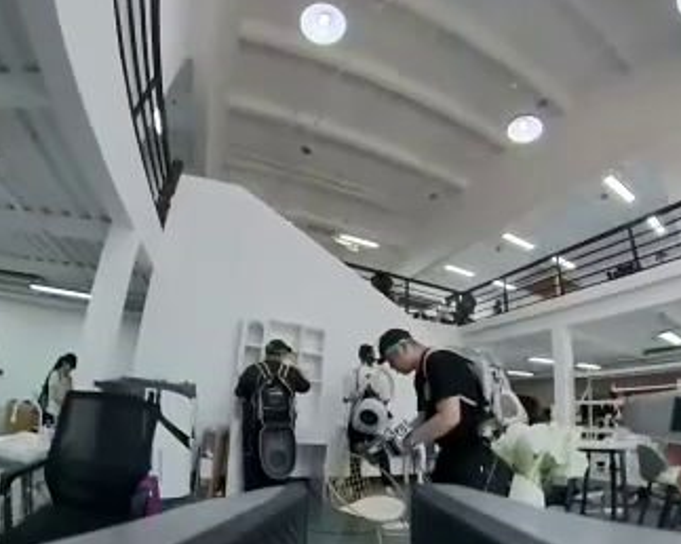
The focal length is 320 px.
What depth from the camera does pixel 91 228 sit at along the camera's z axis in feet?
10.523

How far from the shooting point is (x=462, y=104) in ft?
19.660

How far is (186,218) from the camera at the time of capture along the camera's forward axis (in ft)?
13.456

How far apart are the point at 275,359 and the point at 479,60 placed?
233.87 inches

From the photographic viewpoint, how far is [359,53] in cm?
531.9

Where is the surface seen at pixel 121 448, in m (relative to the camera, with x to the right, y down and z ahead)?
(-1.065, 0.790, 1.213)

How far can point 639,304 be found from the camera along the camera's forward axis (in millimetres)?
3531

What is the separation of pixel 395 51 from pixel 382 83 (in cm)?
61.5

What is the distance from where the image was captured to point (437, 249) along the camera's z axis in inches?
360.78

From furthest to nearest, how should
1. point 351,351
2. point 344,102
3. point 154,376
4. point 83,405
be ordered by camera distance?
1. point 344,102
2. point 351,351
3. point 154,376
4. point 83,405

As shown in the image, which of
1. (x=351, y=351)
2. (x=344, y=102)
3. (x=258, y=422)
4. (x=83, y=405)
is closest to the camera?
(x=83, y=405)

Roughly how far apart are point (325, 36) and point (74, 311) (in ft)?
19.837

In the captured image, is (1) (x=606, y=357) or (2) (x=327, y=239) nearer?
(1) (x=606, y=357)

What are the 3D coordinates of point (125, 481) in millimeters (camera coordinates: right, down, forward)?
(-1022, 921, 1127)

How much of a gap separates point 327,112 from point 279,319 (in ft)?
15.762

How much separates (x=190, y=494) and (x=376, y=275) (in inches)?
235.09

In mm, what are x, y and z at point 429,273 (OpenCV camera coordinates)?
(2995, -10, 10616)

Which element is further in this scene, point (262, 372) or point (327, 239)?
point (327, 239)

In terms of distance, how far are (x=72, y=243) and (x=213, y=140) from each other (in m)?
3.413

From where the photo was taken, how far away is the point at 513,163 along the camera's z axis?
673.6 cm

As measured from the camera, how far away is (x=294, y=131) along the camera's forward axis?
695.5 centimetres

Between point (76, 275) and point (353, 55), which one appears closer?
point (76, 275)

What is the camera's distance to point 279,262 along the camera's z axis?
426.5cm
